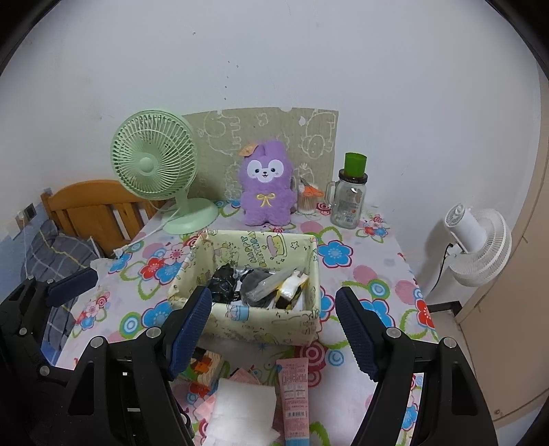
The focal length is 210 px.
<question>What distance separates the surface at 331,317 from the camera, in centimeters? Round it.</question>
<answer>It's 33 centimeters away.</answer>
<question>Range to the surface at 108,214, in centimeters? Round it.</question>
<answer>Its depth is about 70 centimeters.</answer>
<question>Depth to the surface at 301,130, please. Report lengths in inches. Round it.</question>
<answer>21 inches from the camera.</answer>
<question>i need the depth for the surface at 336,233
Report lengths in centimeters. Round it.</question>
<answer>About 51 centimeters from the camera.</answer>
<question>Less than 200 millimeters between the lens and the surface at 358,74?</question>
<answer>no</answer>
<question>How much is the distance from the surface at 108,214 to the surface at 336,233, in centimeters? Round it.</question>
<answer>Straight line: 89 centimeters.</answer>
